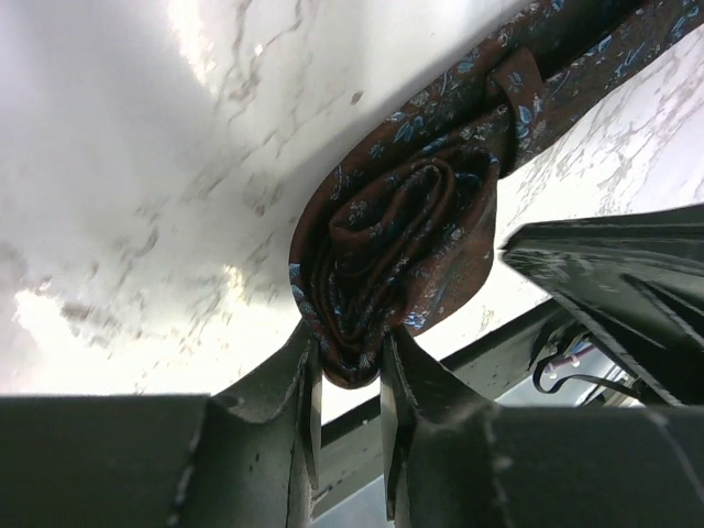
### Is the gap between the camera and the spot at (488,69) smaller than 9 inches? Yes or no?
yes

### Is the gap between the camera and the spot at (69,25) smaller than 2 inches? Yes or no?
no

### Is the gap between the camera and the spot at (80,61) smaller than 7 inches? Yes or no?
yes

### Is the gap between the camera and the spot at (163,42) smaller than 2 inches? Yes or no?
no

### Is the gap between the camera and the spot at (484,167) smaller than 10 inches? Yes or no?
yes

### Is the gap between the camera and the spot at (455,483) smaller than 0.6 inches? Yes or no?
no

